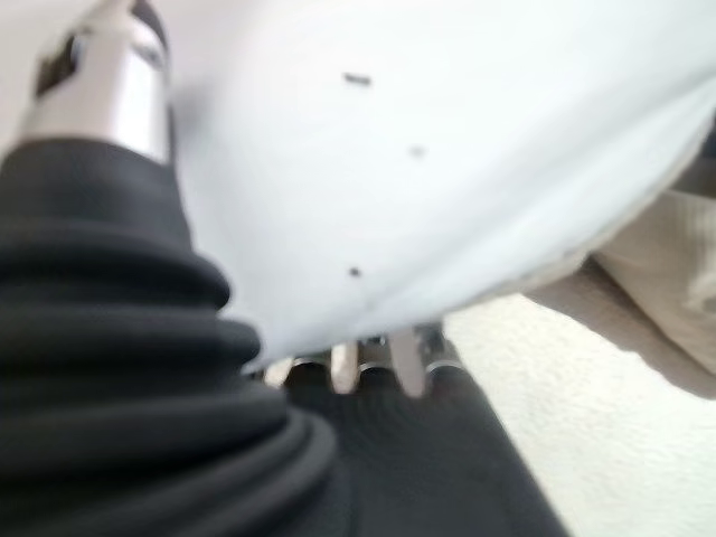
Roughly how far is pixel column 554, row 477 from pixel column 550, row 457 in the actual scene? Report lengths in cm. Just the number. 1.9
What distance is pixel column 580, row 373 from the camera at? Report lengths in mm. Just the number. 330
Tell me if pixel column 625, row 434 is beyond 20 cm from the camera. yes
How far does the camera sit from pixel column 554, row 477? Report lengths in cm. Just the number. 32.3
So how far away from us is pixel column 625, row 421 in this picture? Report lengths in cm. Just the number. 32.8
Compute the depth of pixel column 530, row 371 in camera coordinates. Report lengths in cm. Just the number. 32.8
